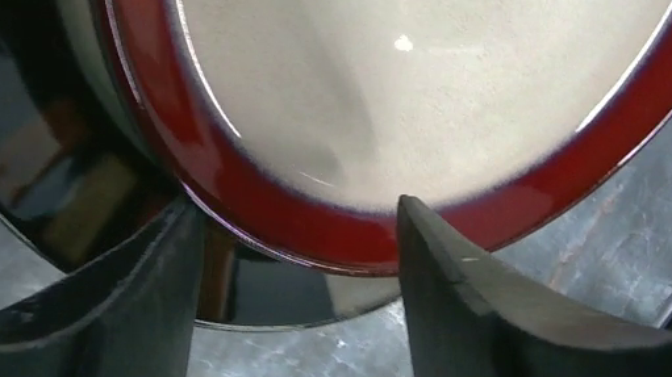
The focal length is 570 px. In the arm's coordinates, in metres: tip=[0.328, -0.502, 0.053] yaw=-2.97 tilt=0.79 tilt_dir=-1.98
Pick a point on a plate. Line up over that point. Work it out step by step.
Plate: at (318, 233)
Where the gripper would land: (306, 206)
Offset right in the image ≈ 0.003 m
Offset up in the image ≈ -0.008 m
Image right, in the arm's axes = (cos(yaw), sin(yaw)) = (cos(-2.97), sin(-2.97)) = (-0.985, -0.171)
Image up, in the arm's axes = (-sin(yaw), cos(yaw)) = (0.171, -0.985)
Move = offset right · image right + offset up · image up = 0.003 · (-0.985, -0.171) + (-0.008) · (0.171, -0.985) = (-0.004, 0.007) m
Goal = tip + move = (0.328, -0.502) + (-0.004, 0.007) = (0.324, -0.495) m
Length of the move = √((-0.004)² + 0.007²) = 0.008 m
Already lined up (within 0.02 m)? 0.008 < 0.02, so yes
